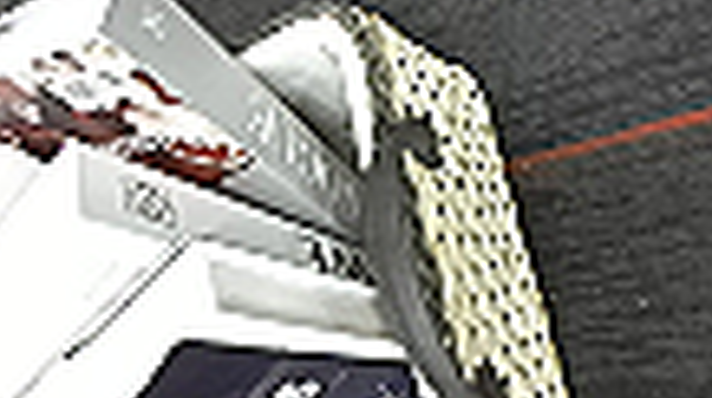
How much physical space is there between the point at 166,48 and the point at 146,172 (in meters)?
0.054

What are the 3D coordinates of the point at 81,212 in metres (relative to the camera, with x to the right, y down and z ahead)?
(-0.099, 0.005, 0.210)

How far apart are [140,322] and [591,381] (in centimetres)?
29.1

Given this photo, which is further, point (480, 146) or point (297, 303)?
point (480, 146)

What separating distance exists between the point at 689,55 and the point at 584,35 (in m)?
0.066

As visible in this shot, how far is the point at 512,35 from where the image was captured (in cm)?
41.0

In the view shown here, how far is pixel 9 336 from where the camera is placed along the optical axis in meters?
0.248

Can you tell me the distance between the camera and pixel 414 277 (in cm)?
21.4

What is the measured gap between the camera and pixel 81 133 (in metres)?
0.274

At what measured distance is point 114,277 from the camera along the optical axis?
23.3 centimetres

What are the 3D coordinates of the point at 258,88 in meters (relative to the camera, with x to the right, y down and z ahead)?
(-0.050, -0.057, 0.298)

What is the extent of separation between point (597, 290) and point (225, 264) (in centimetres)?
25.8

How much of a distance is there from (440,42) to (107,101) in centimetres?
26.6

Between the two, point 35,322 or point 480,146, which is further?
point 480,146

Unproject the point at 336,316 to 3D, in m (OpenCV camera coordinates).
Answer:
(-0.009, 0.054, 0.261)

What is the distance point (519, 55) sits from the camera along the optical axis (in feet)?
1.336

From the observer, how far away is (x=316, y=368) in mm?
247

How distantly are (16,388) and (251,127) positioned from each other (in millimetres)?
165

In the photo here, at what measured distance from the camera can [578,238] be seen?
380 mm

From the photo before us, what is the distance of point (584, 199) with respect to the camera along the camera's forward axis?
0.379 m

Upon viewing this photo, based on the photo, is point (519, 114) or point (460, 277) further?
point (519, 114)
